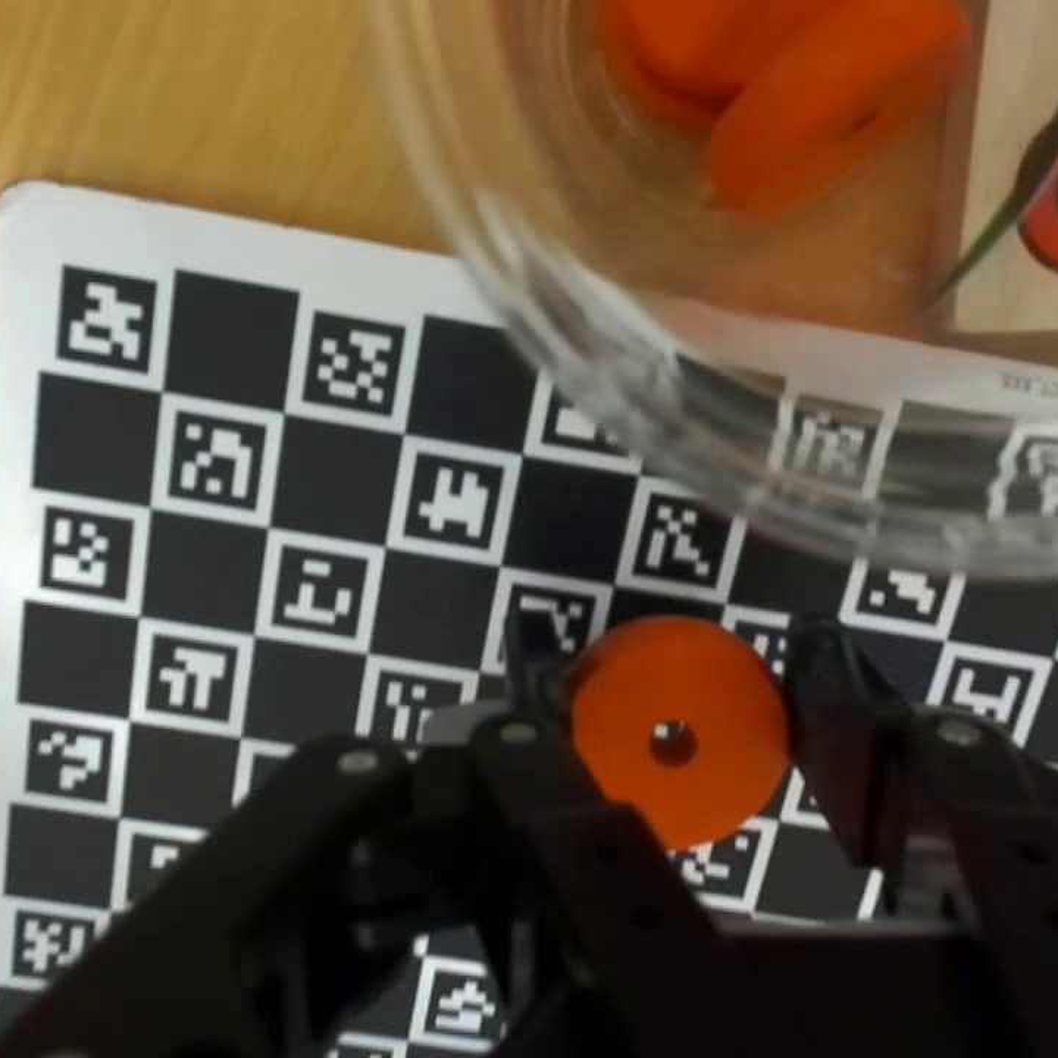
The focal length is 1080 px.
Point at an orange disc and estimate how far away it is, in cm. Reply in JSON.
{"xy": [697, 779], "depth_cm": 16.4}
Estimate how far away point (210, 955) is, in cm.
9.0
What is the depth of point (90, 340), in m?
0.17
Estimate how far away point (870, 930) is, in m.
0.10
